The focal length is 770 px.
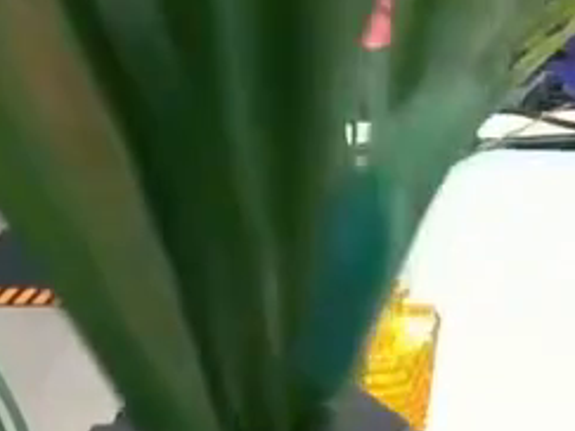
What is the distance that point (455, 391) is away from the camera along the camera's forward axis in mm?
496

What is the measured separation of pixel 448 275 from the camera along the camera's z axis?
2.018 feet

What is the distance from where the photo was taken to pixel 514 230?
26.21 inches

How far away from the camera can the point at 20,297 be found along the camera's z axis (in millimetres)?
2321

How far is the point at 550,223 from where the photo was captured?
67.2 centimetres

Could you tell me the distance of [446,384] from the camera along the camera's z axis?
0.504m

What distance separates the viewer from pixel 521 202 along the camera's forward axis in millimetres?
710

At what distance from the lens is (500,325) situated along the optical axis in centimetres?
55.6

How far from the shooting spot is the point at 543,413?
0.476 metres
